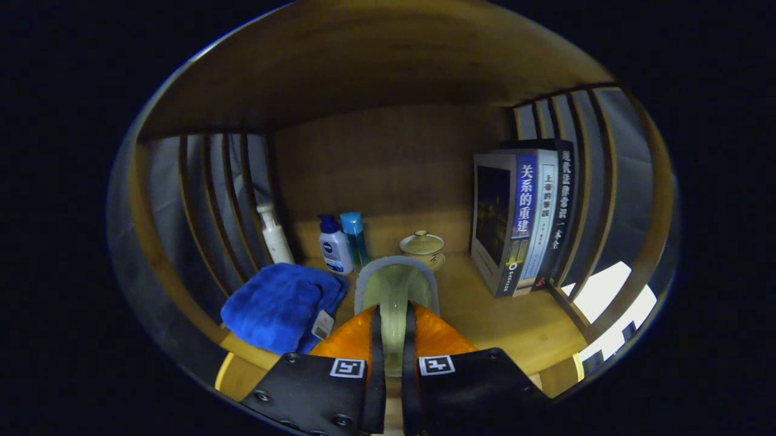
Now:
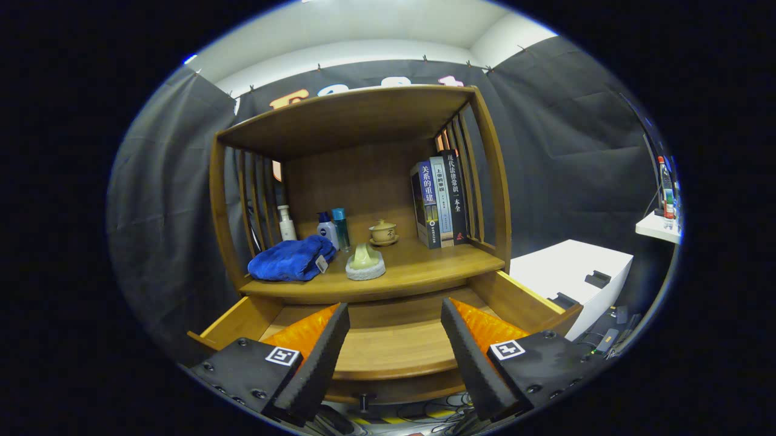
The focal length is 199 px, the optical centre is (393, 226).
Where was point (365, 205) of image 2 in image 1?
[396, 201]
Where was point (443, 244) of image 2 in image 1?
[516, 293]
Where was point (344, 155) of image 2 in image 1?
[364, 118]
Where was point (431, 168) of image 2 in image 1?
[538, 172]
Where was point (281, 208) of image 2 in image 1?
[263, 210]
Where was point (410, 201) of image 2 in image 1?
[469, 202]
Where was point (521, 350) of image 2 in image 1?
on the gripper
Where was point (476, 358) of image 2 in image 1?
on the gripper
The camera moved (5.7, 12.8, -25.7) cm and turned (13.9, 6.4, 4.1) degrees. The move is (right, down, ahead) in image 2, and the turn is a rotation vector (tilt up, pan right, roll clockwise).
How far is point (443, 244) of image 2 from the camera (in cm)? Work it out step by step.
In image 1: (516, 293)
Lens distortion: too large to triangulate
Depth by eye ≈ 51.3 cm
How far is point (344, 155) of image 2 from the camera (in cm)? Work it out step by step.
In image 1: (364, 118)
Lens distortion: too large to triangulate
Depth by eye ≈ 65.9 cm
